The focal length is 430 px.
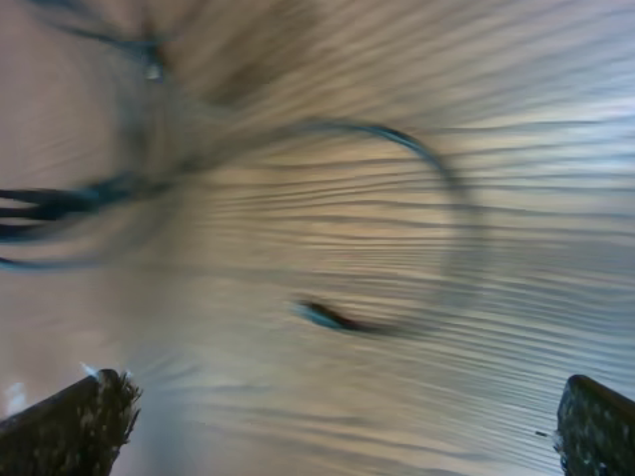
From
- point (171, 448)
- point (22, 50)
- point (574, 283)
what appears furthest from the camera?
point (22, 50)

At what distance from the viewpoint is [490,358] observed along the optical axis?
0.20 meters

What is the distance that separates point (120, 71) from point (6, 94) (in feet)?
0.97

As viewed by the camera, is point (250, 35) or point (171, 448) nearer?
point (250, 35)

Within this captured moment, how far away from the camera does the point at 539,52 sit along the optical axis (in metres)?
0.16

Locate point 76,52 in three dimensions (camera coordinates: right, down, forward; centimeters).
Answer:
(-22.4, -17.3, 41.9)

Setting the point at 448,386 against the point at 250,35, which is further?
the point at 250,35

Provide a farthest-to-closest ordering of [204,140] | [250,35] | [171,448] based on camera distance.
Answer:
[171,448] > [204,140] > [250,35]

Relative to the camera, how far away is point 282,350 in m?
0.30

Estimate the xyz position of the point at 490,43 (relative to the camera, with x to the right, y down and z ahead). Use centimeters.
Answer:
(7.2, -8.1, 17.4)

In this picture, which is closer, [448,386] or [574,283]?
[574,283]

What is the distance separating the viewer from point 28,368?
2.358 ft

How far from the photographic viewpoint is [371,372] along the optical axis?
248mm

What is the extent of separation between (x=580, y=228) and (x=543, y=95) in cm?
5.5

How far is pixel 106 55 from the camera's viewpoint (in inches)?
15.13

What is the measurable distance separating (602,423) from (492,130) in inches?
5.25

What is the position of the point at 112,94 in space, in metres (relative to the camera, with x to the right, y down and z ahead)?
(-0.176, -0.125, 0.387)

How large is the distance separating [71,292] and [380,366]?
1.437 ft

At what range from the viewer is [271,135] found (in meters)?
0.27

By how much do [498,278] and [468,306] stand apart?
21 mm

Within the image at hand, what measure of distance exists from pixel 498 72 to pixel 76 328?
551mm

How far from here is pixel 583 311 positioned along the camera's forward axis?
0.17m

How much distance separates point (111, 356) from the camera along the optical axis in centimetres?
49.1
